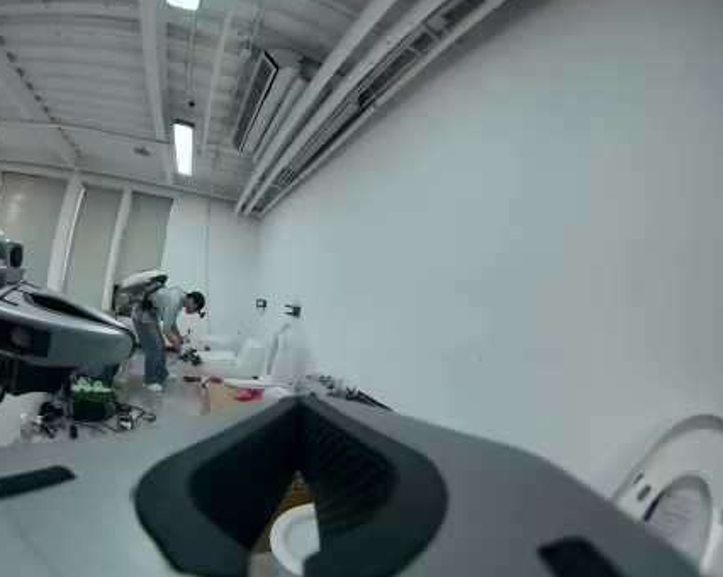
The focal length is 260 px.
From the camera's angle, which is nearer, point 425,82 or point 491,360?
point 491,360

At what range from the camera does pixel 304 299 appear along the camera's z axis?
7.418 ft

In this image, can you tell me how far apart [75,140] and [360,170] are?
3975 mm

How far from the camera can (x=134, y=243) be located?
9.926 ft

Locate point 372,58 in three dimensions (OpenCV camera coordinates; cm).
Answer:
(12.9, -123.2, 111.5)

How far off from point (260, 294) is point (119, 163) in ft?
10.336

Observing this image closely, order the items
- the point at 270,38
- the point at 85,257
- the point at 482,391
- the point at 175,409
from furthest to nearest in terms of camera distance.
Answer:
1. the point at 85,257
2. the point at 175,409
3. the point at 270,38
4. the point at 482,391

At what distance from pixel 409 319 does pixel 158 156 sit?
12.623 feet

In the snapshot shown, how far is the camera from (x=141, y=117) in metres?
1.752

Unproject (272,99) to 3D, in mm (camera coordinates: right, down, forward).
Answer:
(-604, -1439, 1563)

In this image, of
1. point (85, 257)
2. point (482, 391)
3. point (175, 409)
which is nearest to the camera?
point (482, 391)

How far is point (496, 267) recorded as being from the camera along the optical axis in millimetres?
926

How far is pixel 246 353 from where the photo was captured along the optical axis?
2444 millimetres

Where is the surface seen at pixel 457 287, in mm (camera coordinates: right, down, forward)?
(390, -2, 1055)

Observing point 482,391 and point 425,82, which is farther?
point 425,82

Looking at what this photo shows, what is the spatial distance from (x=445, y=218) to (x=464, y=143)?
0.357 meters

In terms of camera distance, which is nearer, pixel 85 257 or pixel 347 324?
pixel 347 324

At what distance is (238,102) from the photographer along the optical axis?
183.0 centimetres

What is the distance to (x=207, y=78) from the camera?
1486 mm

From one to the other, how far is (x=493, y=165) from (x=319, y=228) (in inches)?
60.56

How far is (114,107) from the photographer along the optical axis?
1.494 meters

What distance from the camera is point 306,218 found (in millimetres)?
2511

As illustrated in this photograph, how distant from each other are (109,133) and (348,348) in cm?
333.1
